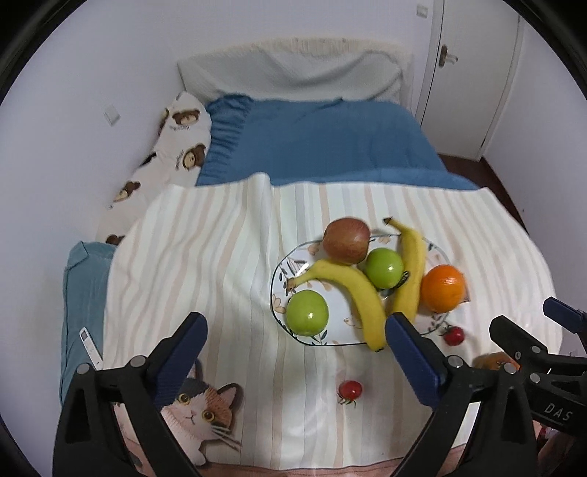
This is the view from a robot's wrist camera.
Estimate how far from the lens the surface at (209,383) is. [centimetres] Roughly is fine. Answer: About 24 centimetres
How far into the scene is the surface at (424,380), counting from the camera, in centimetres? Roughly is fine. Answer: About 6 centimetres
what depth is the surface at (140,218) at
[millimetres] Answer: About 369 millimetres
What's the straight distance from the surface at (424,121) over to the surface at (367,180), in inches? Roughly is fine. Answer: About 62 inches
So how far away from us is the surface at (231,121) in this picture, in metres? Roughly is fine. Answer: About 1.10 metres
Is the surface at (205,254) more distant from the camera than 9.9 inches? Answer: Yes
